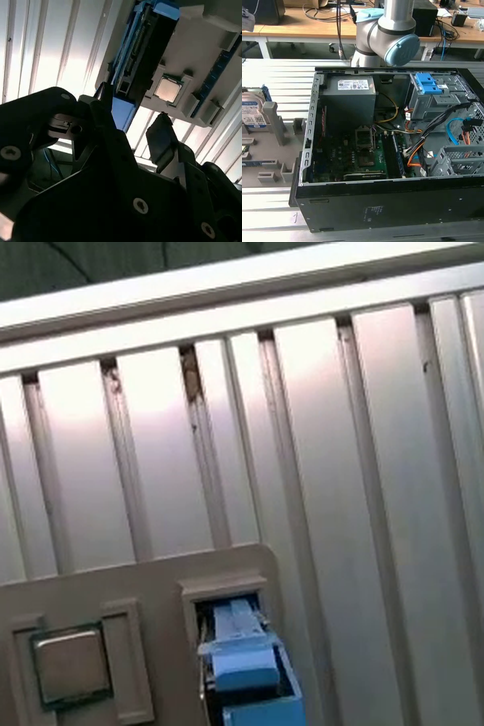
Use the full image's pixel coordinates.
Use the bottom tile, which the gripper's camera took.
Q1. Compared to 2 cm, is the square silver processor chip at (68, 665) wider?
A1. yep

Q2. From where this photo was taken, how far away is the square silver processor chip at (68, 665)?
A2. 30.6 cm

